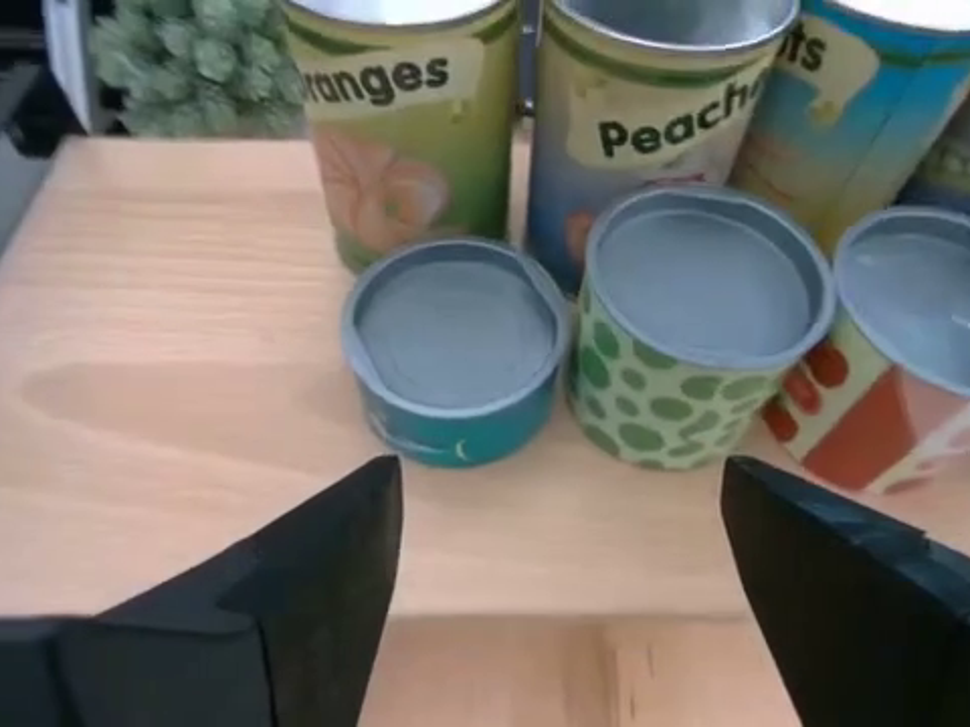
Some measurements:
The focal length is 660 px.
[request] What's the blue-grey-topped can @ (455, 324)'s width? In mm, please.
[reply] 62 millimeters
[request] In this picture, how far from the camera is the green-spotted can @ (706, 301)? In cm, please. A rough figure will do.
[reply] 18 centimeters
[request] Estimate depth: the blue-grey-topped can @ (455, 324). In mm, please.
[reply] 194 millimeters
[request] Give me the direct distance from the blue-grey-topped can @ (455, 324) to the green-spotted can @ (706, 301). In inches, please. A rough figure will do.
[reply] 3 inches
